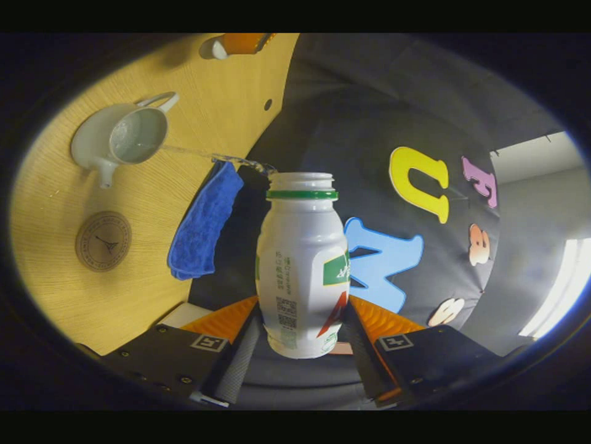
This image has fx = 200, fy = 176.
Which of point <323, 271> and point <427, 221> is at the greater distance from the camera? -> point <427, 221>
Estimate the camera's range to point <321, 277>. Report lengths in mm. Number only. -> 101
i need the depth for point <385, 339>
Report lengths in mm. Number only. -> 70
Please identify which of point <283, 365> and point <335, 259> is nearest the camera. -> point <335, 259>
